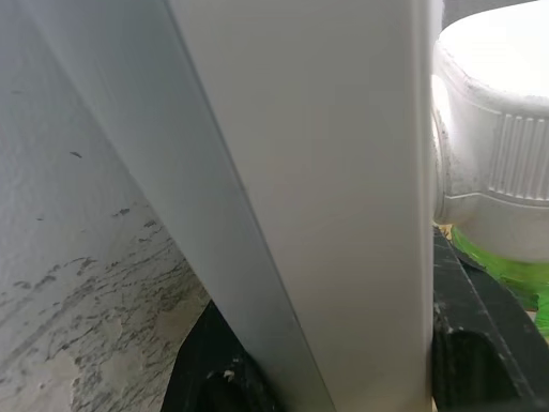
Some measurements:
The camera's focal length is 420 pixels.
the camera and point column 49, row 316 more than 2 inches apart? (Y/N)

Y

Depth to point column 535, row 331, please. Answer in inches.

2 inches

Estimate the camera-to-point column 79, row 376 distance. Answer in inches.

3 inches

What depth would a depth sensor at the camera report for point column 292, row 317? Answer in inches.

2 inches

